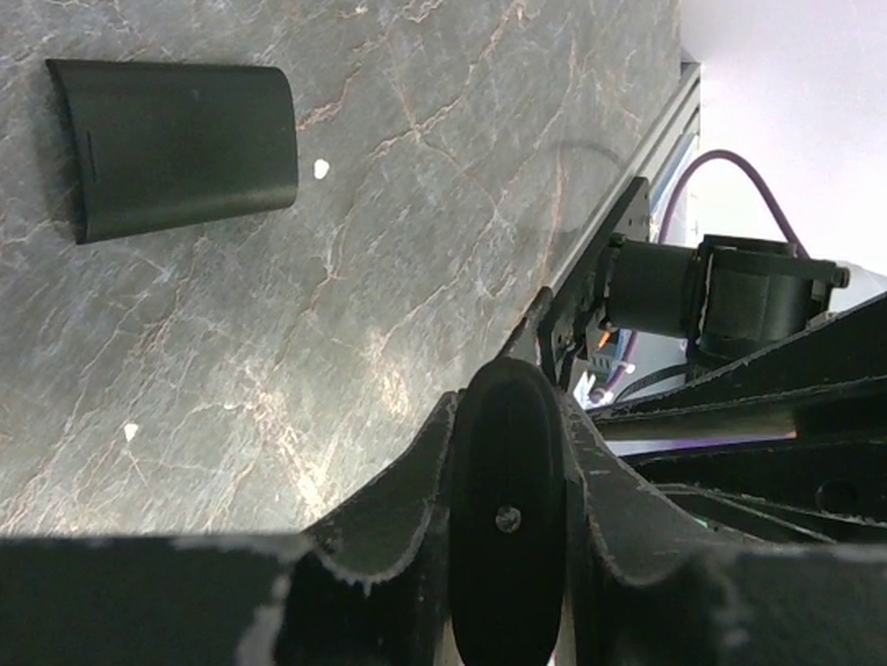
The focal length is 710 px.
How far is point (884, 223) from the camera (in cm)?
71.3
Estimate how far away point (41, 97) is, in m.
0.147
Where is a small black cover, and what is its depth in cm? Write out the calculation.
Pixel: (184, 126)
Opposite edges: (166, 64), (194, 223)
Span in the image = sqrt((194 - 166)^2 + (223 - 64)^2) = 161 px
Physical span ≈ 3.9 cm
Depth = focal length * physical span / span in the image = 710 * 3.9 / 161 = 17.2 cm
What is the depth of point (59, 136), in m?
0.151
